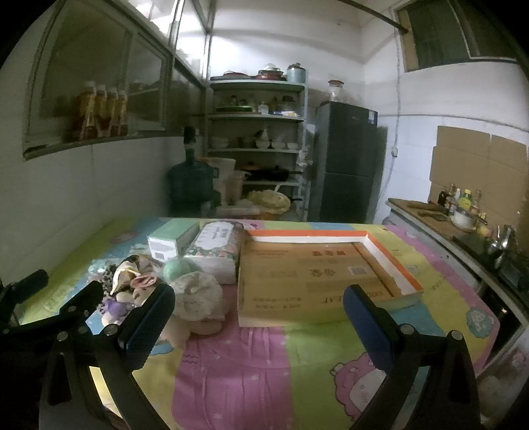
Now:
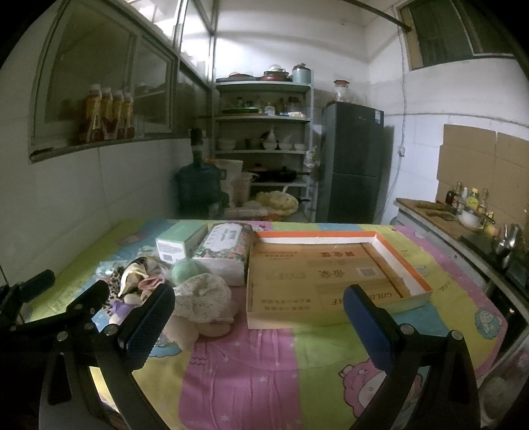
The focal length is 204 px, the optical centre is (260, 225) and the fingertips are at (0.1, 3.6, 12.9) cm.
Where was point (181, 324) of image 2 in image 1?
[173, 322]
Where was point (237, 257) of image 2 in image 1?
[228, 256]
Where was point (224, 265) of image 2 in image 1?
[215, 264]
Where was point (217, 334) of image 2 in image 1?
[208, 332]
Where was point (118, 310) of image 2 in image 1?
[110, 308]
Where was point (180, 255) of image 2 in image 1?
[172, 253]
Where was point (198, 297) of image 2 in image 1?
[189, 295]
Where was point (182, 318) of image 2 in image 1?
[174, 316]
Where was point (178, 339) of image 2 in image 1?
[170, 337]
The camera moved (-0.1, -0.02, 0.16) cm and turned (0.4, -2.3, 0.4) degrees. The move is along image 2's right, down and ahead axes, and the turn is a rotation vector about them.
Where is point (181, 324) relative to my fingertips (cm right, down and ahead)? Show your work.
In image 1: (173, 322)
Lens distortion: too large to triangulate
Estimated depth ≈ 19.9 cm
Right of the camera ≈ -8.9 cm
Down from the camera ≈ 11.1 cm
Offset = (right, down, depth) - fingertips = (-8.9, 11.1, 19.9) - (0.1, 3.6, 12.9) = (-9.0, 7.5, 7.0) cm
Is that point where the fingertips would close? no
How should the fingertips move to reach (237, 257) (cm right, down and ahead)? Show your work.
In image 1: (228, 256)
Lens distortion: small
Without the rotation = (228, 256) rotated by (-0.4, 2.3, -0.4) degrees = (237, 257)
Shift in x = 237 - 237 = 0 px, too small to triangulate
Estimated depth ≈ 29.9 cm
Right of the camera = (x - centre x) · depth / focal length = (237 - 260) · 29.9 / 204 = -3.4 cm
Down from the camera = (y - centre y) · depth / focal length = (257 - 225) · 29.9 / 204 = 4.7 cm
Offset = (right, down, depth) - fingertips = (-3.4, 4.7, 29.9) - (0.1, 3.6, 12.9) = (-3.5, 1.1, 17.0) cm
Is that point where the fingertips would close? no
